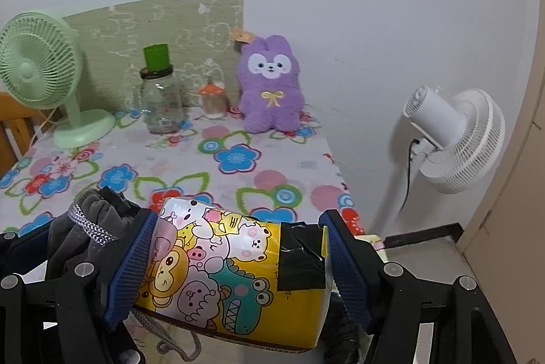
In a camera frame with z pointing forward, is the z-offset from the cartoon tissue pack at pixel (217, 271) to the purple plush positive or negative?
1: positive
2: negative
1
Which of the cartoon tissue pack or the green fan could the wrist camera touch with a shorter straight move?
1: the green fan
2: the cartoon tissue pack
2
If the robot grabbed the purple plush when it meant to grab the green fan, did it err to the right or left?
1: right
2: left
1
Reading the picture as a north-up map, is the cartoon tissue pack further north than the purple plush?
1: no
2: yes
1
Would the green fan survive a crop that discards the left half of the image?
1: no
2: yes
1
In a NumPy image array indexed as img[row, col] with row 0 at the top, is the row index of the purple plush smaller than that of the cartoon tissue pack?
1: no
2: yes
2
